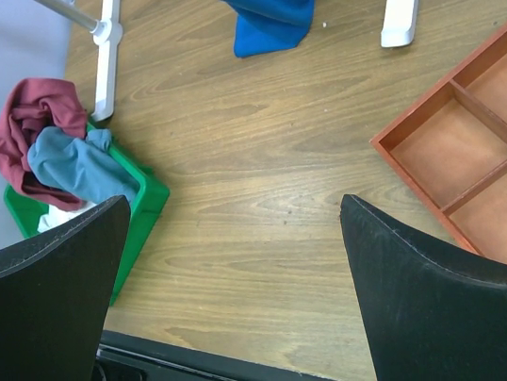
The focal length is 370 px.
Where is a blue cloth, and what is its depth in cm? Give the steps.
Position in the image: (77, 166)
Endpoints: (28, 162), (121, 167)
Apparent span = √((121 - 28)² + (167 - 162)²) = 93 px
Real span ≈ 14.4 cm
Depth = focal length × real span / apparent span = 370 × 14.4 / 93 = 57.3 cm
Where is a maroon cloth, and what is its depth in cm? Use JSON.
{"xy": [40, 103], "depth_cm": 59.4}
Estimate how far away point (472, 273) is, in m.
0.072
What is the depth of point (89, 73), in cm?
76.9
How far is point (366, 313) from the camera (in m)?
0.119
